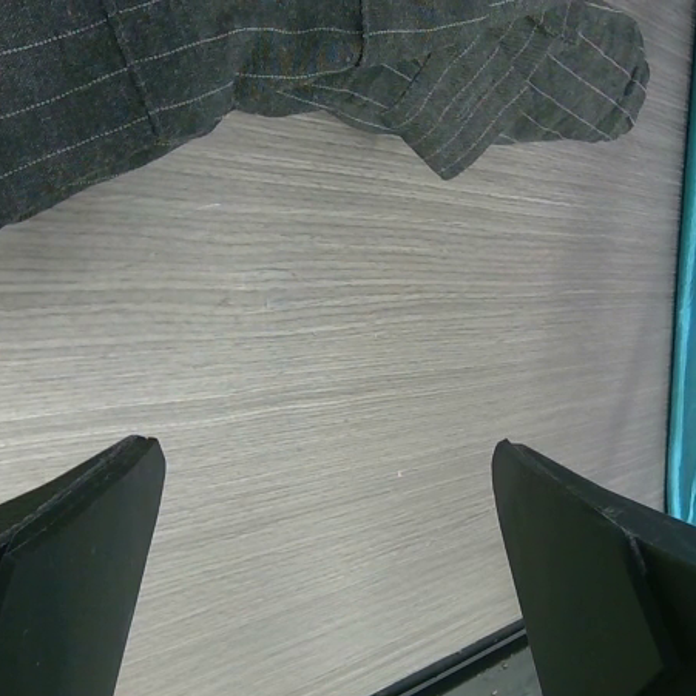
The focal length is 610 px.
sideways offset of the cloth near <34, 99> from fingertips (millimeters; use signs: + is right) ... -66
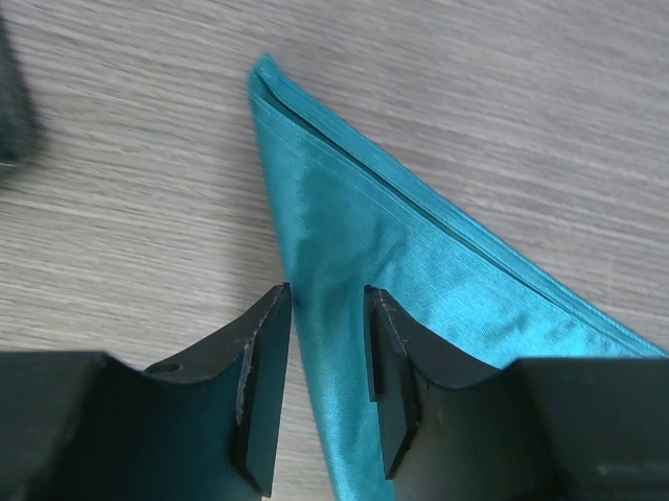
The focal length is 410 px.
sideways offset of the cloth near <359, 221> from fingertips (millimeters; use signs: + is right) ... +11
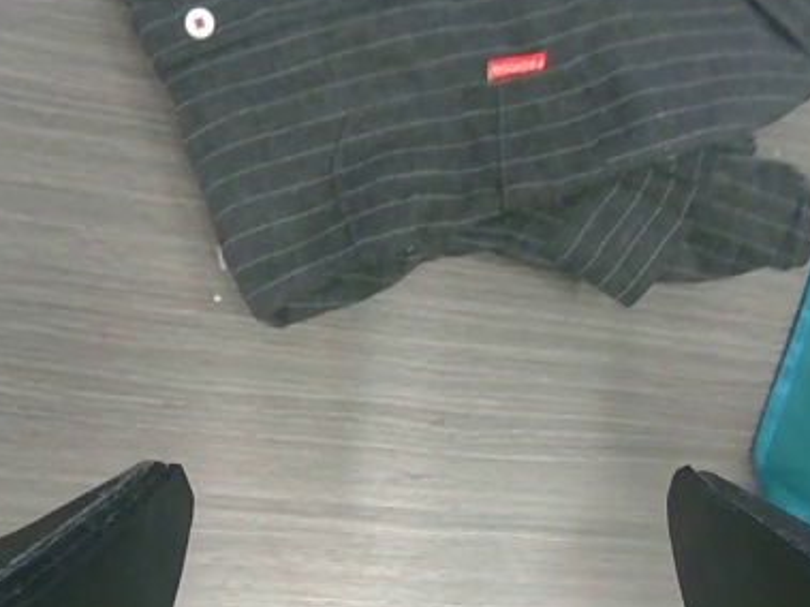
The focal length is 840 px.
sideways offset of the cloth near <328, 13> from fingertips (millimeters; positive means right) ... -42
